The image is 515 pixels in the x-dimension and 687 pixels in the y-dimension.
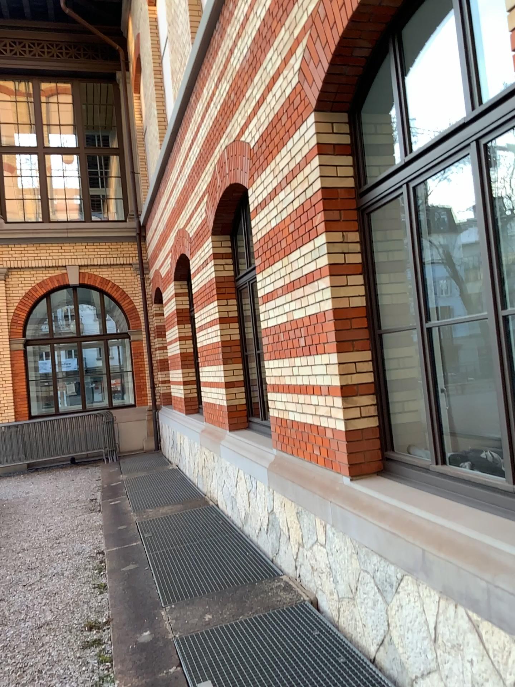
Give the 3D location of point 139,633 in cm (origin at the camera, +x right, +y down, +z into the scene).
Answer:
(-77, 195, 374)

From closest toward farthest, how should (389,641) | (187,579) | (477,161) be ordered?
(477,161) → (389,641) → (187,579)

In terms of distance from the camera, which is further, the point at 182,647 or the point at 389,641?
the point at 182,647

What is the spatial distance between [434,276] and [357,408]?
99 cm

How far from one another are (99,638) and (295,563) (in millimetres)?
1467

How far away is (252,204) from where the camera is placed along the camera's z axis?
4.93 meters

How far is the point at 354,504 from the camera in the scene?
11.0 ft

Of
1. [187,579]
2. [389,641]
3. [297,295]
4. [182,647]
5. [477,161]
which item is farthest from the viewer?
[187,579]

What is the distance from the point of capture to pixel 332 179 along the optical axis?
3.67m

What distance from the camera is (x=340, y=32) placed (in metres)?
3.25

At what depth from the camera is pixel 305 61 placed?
370cm

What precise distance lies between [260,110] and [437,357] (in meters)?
2.59

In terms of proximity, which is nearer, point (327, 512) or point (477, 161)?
point (477, 161)

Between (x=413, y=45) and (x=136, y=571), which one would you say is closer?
(x=413, y=45)

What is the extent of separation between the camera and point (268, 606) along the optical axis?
3.91 meters

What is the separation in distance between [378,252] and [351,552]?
1909 millimetres

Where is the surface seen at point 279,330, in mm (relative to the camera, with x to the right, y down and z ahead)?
(182, -47, 4562)

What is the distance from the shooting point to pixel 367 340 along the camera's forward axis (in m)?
3.67

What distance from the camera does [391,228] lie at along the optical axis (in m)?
3.74

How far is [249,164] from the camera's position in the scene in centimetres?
482

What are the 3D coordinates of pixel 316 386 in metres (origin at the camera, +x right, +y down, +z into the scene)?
(0.41, 0.35, 3.90)

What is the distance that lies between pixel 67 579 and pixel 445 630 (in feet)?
11.5

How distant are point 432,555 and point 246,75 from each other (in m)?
3.90
